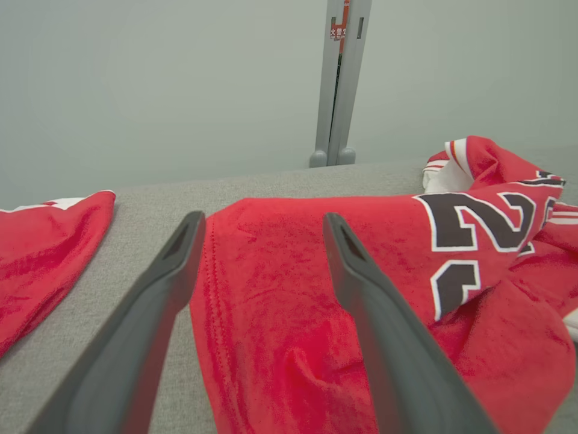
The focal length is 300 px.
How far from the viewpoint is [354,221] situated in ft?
0.569

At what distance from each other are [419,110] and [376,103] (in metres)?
0.105

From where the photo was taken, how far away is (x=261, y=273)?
0.163 m

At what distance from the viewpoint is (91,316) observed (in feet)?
0.650

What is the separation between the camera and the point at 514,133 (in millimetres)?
756

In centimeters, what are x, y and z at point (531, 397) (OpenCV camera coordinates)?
(11.6, 8.7, 15.0)

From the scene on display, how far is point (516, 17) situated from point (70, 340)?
0.853m

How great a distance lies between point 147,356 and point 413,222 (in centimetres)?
15.7

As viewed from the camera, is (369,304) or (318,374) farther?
(318,374)

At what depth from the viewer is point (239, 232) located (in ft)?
0.528

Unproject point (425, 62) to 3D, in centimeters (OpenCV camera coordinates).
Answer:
(27.4, -30.9, 60.2)

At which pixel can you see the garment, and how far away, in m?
(291,289), 0.170 m

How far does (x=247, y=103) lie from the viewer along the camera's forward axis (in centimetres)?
57.6

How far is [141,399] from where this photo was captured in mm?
58

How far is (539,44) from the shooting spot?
625 mm

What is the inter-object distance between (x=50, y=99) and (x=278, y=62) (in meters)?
0.436

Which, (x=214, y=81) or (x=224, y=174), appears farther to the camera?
(x=224, y=174)

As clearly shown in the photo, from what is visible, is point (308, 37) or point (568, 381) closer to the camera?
point (568, 381)
